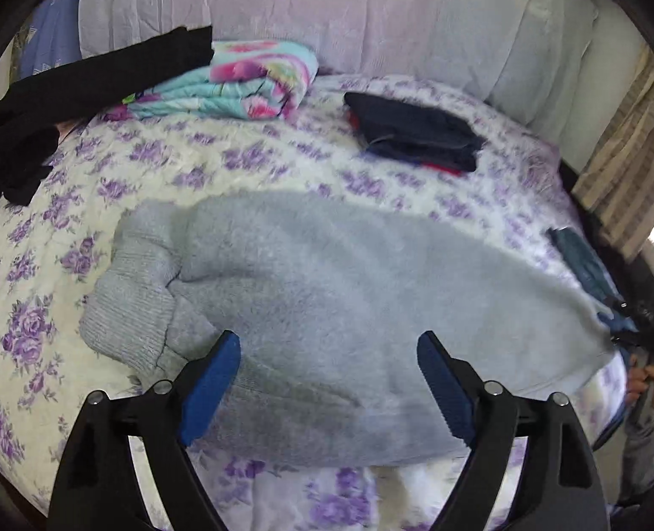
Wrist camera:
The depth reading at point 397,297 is 185 mm.
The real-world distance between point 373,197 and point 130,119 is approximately 488 mm.
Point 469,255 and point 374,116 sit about 315 mm from each other.
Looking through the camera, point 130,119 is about 341 mm away.
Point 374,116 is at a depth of 405 mm.
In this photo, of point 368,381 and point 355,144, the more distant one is point 355,144.
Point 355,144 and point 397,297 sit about 344 mm from each other.
